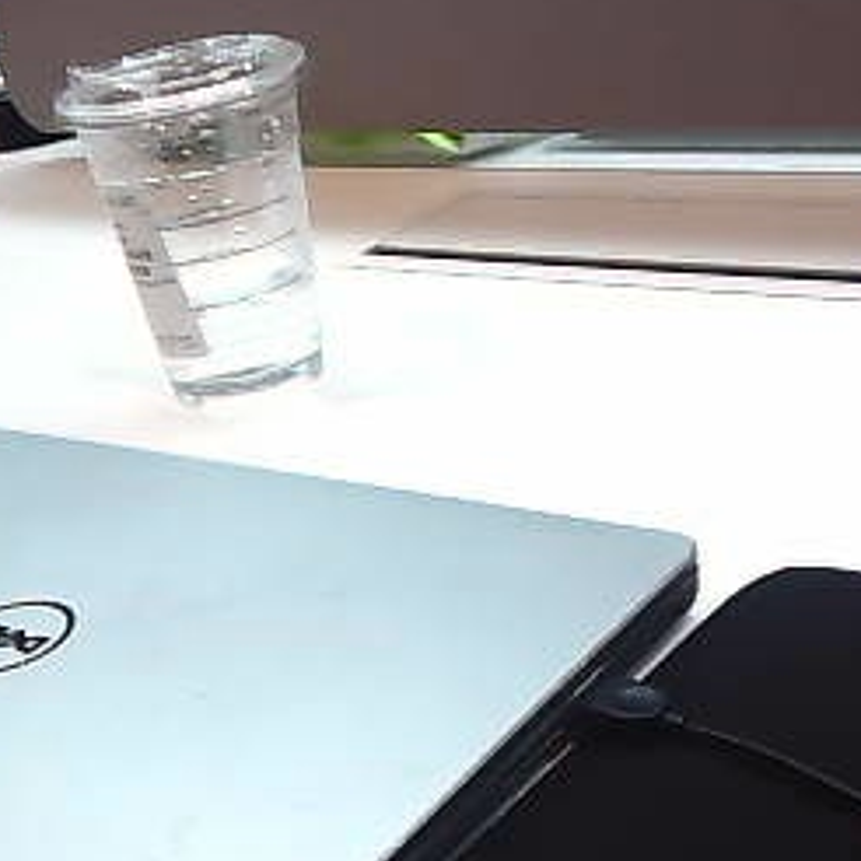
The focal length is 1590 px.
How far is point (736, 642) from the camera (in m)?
0.401
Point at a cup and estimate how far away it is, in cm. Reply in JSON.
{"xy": [187, 124], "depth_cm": 56.3}
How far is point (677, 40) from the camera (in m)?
0.752
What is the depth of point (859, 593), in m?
0.410
